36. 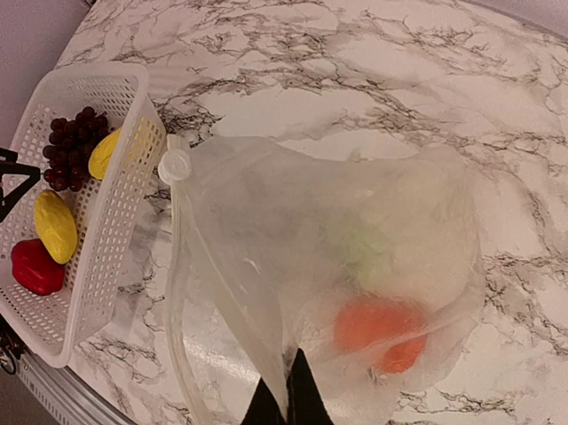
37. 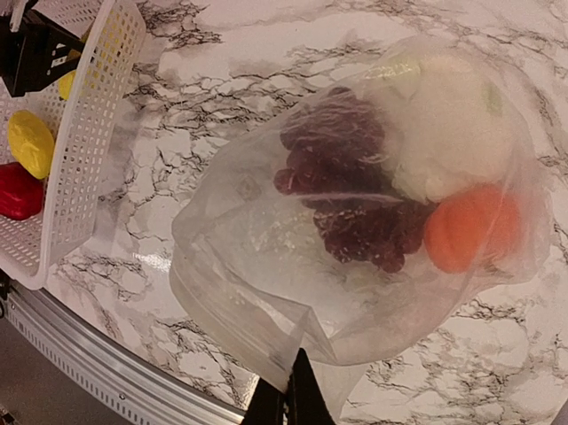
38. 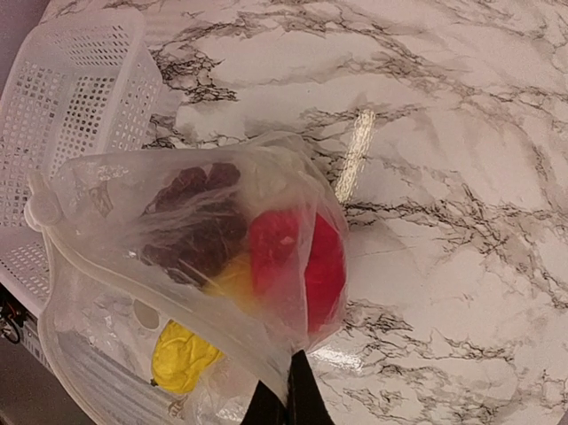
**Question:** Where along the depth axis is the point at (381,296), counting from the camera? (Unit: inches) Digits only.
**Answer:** 11.2

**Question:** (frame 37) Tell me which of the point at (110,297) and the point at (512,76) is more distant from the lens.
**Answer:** point at (110,297)

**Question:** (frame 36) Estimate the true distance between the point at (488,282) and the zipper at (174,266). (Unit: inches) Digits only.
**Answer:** 13.4

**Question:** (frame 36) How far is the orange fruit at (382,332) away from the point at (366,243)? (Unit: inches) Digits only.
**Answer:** 3.5

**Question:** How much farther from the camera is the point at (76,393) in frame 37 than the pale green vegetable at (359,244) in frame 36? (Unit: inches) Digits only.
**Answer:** 3.2

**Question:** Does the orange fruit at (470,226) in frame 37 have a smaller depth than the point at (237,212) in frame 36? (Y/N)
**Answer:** Y

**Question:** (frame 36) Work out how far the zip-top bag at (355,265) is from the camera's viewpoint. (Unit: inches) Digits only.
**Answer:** 11.2

